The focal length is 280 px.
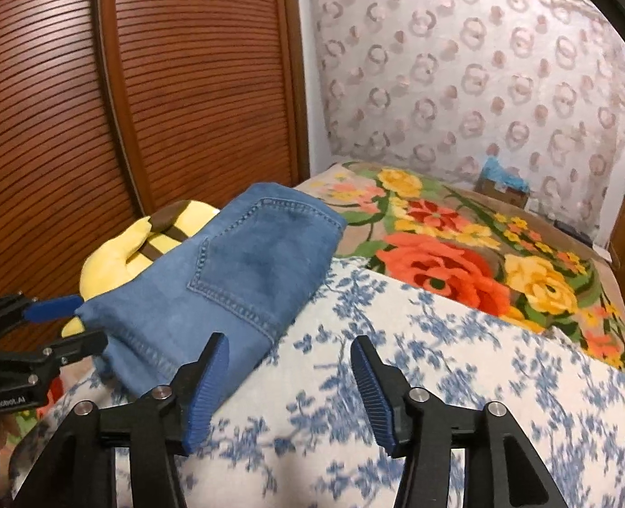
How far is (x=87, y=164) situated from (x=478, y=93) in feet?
6.342

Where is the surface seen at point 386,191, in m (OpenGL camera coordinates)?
(0.298, 0.250, -1.073)

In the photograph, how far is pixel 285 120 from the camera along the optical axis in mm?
1039

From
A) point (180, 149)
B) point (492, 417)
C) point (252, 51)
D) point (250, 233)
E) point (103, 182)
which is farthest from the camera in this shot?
point (252, 51)

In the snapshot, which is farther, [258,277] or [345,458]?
[258,277]

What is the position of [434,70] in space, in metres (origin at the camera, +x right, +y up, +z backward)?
(0.790, 1.156, -1.356)

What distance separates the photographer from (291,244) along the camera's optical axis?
27.0cm

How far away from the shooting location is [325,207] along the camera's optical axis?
31.0 centimetres

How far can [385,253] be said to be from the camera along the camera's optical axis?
769mm

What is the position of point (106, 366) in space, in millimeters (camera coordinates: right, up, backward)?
(-178, -97, -179)

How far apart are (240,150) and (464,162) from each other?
1.464 meters

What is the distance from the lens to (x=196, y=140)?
0.723 meters

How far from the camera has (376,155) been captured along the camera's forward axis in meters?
1.916

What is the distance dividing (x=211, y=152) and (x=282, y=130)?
0.374 meters

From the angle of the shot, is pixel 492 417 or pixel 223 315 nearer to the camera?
pixel 492 417

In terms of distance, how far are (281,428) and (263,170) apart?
972 mm

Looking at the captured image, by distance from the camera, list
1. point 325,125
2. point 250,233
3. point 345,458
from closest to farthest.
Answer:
point 345,458 < point 250,233 < point 325,125

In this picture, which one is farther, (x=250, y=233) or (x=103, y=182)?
(x=103, y=182)

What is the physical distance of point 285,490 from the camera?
137mm

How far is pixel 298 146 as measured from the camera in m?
1.171

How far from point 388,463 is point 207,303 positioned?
19.4 centimetres

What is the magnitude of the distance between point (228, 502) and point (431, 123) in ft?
6.451

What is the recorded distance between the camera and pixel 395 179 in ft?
3.755
